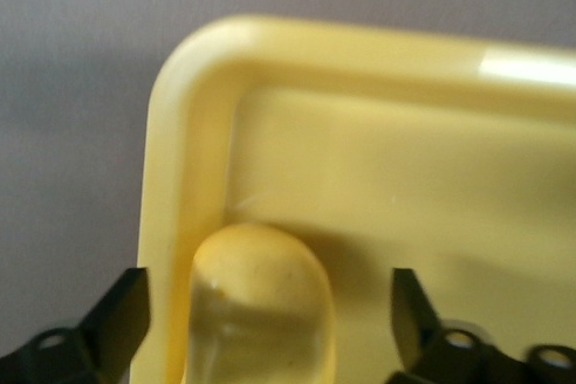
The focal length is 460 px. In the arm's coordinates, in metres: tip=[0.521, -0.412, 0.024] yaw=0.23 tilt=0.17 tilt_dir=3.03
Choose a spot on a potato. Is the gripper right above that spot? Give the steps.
Potato: at (262, 313)
Going straight down, the gripper lands at: (271, 301)
Error right in the image ≈ -0.001 m
Error up in the image ≈ -0.001 m
Image right, in the arm's axes = (cos(yaw), sin(yaw)) = (cos(0.23), sin(0.23)) = (0.974, 0.228)
Image up, in the arm's axes = (-sin(yaw), cos(yaw)) = (-0.228, 0.974)
Move = error right * image right + error up * image up = -0.001 * (0.974, 0.228) + (-0.001) * (-0.228, 0.974) = (-0.001, -0.001) m
Goal = tip + move = (0.521, -0.412) + (-0.001, -0.001) = (0.520, -0.413) m
Length of the move = sqrt((-0.001)^2 + (-0.001)^2) = 0.001 m
Lined up (within 0.02 m)? 0.001 < 0.02, so yes
